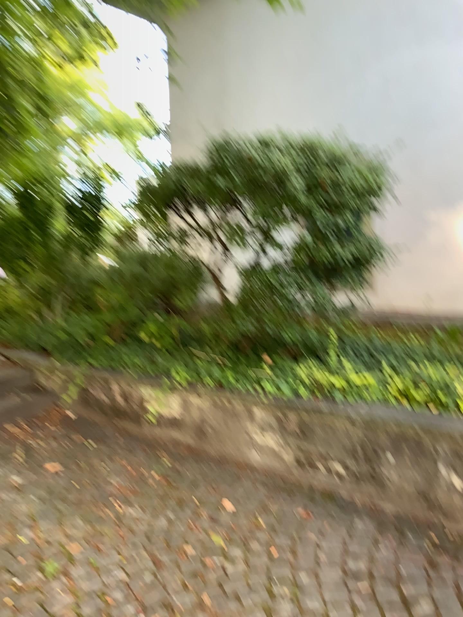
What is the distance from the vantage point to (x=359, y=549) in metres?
2.18

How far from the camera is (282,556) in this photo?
7.05 ft

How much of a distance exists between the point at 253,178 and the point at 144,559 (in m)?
2.05

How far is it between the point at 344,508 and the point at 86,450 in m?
1.73

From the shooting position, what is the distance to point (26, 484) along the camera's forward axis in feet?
9.43

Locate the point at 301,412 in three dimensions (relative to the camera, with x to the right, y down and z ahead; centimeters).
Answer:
(38, 60, 276)

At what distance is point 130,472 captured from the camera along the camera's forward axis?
302 centimetres

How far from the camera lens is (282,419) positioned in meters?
2.85

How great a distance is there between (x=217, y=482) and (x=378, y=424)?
3.24 feet

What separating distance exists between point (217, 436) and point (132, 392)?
0.91 meters

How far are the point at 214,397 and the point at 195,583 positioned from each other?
1.33 meters

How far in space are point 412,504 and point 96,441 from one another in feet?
6.93

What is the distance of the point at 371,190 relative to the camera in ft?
9.47

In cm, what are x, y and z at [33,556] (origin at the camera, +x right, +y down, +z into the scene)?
(-84, 109, 219)

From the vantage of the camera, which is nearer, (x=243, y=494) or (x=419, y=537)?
(x=419, y=537)

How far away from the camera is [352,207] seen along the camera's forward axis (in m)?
2.82

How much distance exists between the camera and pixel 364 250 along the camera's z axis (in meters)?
2.86

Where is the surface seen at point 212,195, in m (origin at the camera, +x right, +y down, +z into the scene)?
(-0.12, -0.68, 3.28)

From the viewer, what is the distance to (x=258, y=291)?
10.5 ft
